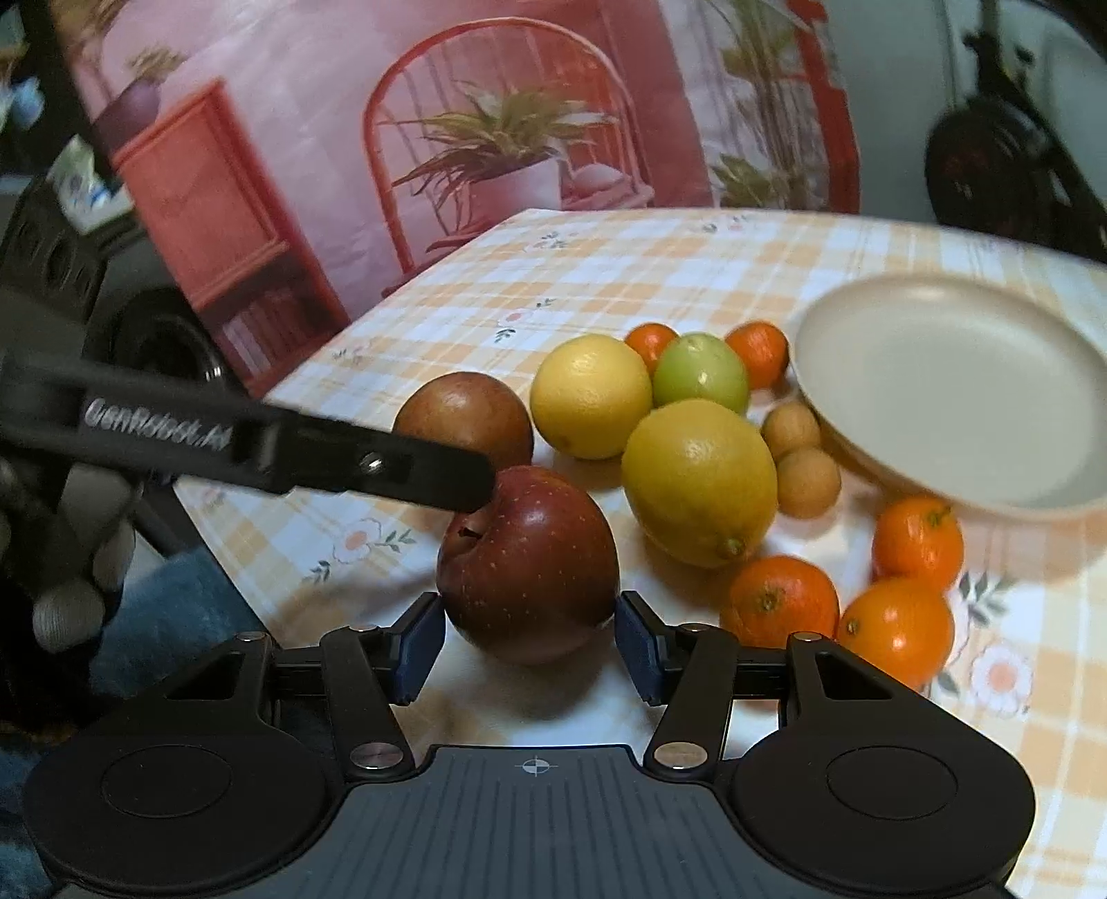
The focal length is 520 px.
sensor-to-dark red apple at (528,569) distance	127 millimeters.
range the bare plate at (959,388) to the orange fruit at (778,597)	173 millimeters.
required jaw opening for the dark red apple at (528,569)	51 millimeters.
